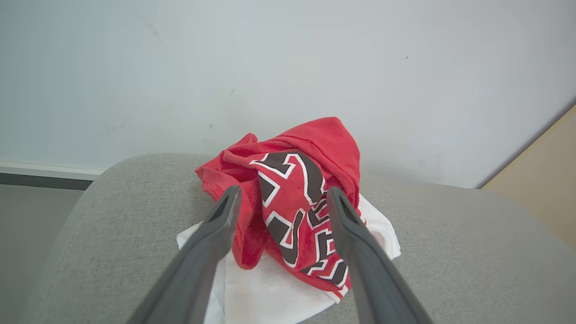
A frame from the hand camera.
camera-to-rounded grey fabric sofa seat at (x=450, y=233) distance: 320 mm
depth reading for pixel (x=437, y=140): 666 mm
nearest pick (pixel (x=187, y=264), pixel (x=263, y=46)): pixel (x=187, y=264)
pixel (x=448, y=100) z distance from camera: 576 mm
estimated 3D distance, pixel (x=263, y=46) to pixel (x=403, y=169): 583 mm
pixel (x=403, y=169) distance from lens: 729 mm
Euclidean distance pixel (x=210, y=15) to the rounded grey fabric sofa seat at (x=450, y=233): 531 mm
